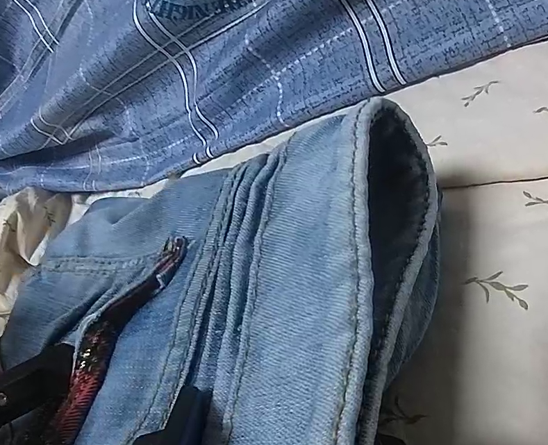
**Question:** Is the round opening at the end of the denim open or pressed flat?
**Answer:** Open

**Question:** Need depth of the red plaid strip seen at (90, 371) from the camera. I need it in centimetres.
**Answer:** 14.2 centimeters.

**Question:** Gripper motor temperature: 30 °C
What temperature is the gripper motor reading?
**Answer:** The gripper motor is reading 30 °C.

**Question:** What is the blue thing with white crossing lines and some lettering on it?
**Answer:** A plaid piece of fabric

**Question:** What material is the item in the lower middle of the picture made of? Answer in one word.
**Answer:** Denim

**Question:** What is the Euclidean distance between the jeans seen at (299, 295) and the surface at (136, 192) in centimetres?
**Answer:** 30.9 centimeters.

